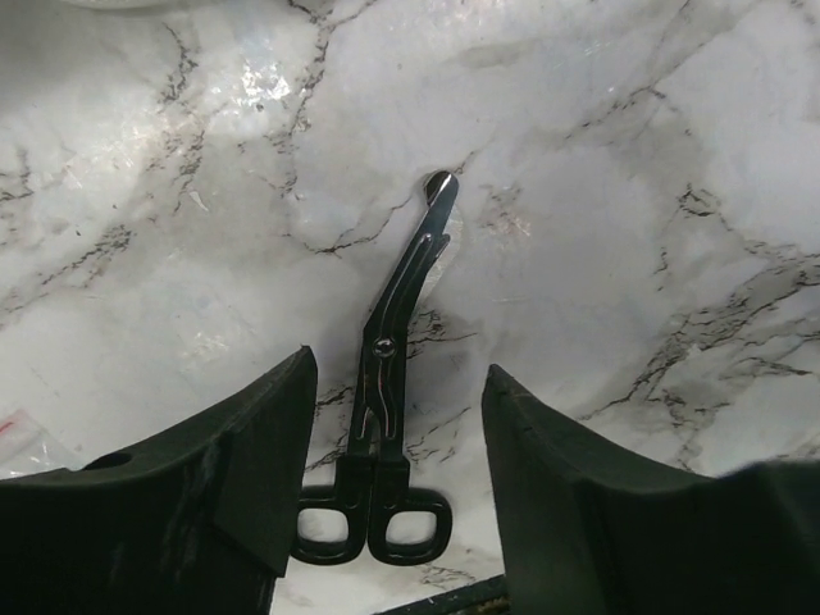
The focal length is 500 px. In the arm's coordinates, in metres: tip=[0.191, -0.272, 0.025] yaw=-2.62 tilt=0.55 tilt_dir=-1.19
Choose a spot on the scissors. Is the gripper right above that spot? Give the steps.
Scissors: pixel (372, 490)
Where the gripper would land: (390, 361)
Gap right in the picture ~ -0.007 m
Gap up in the picture ~ -0.051 m
Picture right, in the arm's axes = (cos(yaw), sin(yaw)) = (cos(-2.62), sin(-2.62)) = (-0.867, -0.498)
Picture up, in the arm's axes = (-sin(yaw), cos(yaw)) = (0.498, -0.867)
Move = gap right * picture right + gap up * picture up = -0.007 * (-0.867, -0.498) + (-0.051) * (0.498, -0.867) = (-0.019, 0.048) m
Goal = tip + move = (0.191, -0.272) + (-0.019, 0.048) = (0.172, -0.224) m
Distance to move = sqrt((-0.019)**2 + 0.048**2) = 0.052 m
Lined up (within 0.02 m)? 0.052 >= 0.02, so no
